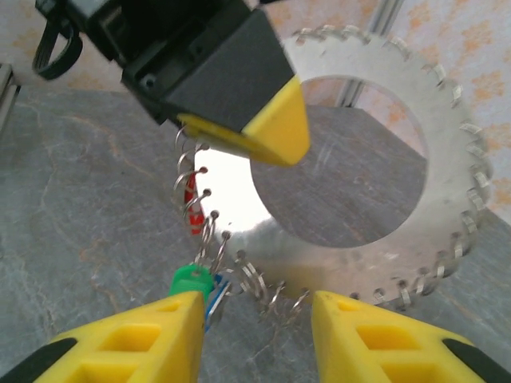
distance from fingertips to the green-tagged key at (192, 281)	2.4 inches
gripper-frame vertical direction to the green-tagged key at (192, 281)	down
